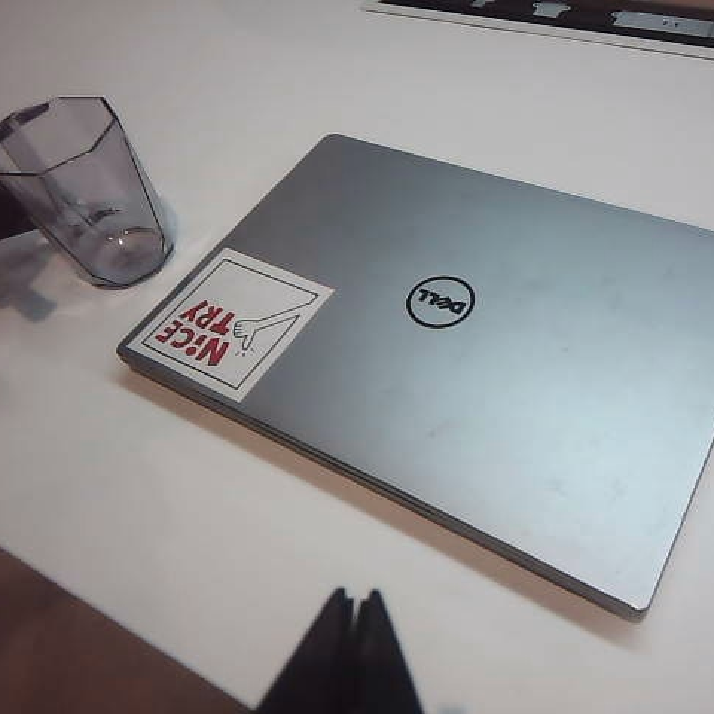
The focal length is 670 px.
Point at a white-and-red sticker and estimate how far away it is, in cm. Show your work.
Position in the image: (223, 330)
Endpoints: (183, 374), (275, 267)
Span in the image = √((275 − 183)² + (374 − 267)²) = 141 px
Actual span ≈ 8.9 cm
Distance from the camera = focal length × actual span ÷ span in the image = 670 × 8.9 ÷ 141 = 42.3 cm
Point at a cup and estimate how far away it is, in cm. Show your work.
Position in the image: (61, 155)
Endpoints: (32, 219), (141, 164)
Span in the image = √((141 − 32)² + (219 − 164)²) = 122 px
Actual span ≈ 7.1 cm
Distance from the camera = focal length × actual span ÷ span in the image = 670 × 7.1 ÷ 122 = 39.0 cm
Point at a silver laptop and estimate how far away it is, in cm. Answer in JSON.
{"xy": [513, 356], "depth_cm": 36.5}
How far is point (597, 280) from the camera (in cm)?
39.0
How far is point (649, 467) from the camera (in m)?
0.317
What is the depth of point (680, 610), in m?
0.295
